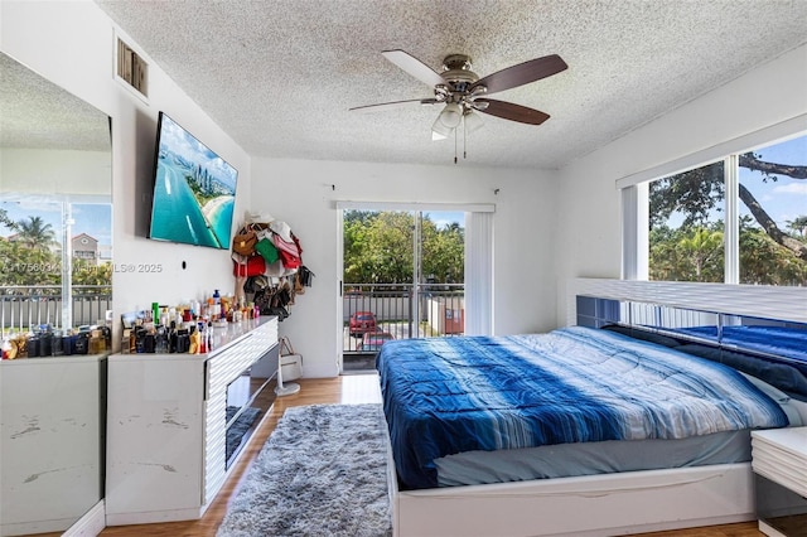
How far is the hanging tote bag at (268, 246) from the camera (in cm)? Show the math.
Endpoints: (259, 233), (275, 263)
True span: about 33.9 cm
Apparent span = sqrt((275 - 259)^2 + (263 - 233)^2) = 34 px
Focal length: about 350 px
Depth = focal length * true span / apparent span = 350 * 33.9 / 34 = 349.0 cm
